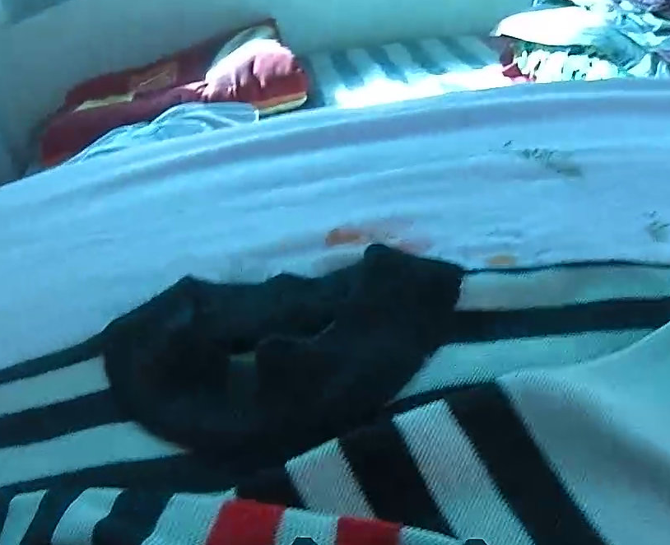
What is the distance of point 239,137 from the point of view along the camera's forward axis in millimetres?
441

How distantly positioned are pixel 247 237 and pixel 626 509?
0.233 m

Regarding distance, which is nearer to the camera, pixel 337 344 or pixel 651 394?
pixel 651 394

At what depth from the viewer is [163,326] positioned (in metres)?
0.259

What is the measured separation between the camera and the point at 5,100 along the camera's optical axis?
1616 millimetres

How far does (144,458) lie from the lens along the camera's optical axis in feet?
0.692

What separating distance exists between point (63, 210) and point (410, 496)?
334 millimetres

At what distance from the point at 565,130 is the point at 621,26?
739 millimetres

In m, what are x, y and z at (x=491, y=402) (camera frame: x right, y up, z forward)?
(0.051, -0.042, 0.192)

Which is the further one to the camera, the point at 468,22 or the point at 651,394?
the point at 468,22

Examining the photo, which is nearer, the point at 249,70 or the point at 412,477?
the point at 412,477

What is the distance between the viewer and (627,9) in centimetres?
94.4

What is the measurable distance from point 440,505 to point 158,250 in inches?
8.74

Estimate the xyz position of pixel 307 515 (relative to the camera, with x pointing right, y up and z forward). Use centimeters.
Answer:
(-0.9, -7.0, 16.8)

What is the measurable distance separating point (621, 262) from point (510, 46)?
1.271 metres

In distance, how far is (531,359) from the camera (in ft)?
0.720

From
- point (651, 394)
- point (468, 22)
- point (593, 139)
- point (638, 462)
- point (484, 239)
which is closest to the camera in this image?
point (638, 462)

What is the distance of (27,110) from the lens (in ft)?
5.378

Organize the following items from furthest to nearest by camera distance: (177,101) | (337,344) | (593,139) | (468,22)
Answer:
(468,22)
(177,101)
(593,139)
(337,344)

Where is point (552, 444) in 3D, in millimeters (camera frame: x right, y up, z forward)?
(67, -52, 176)

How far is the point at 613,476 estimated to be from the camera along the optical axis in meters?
0.163

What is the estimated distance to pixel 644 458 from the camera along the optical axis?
0.531 ft

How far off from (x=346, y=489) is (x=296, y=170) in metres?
0.242
